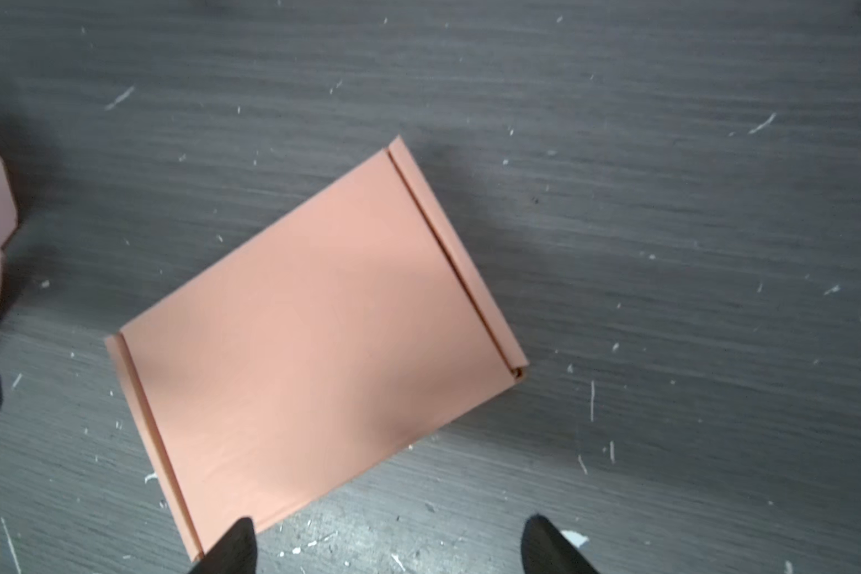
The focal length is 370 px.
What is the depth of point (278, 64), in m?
0.21
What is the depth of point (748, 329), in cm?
15.8
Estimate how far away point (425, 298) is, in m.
0.14
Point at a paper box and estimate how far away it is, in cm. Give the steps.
Position in the image: (340, 337)
Endpoints: (144, 442), (468, 255)
Span in the image = √((468 - 144)² + (442 - 255)²) = 374 px
Physical span ≈ 15.3 cm
Distance = focal length × physical span / span in the image = 370 × 15.3 / 374 = 15.1 cm
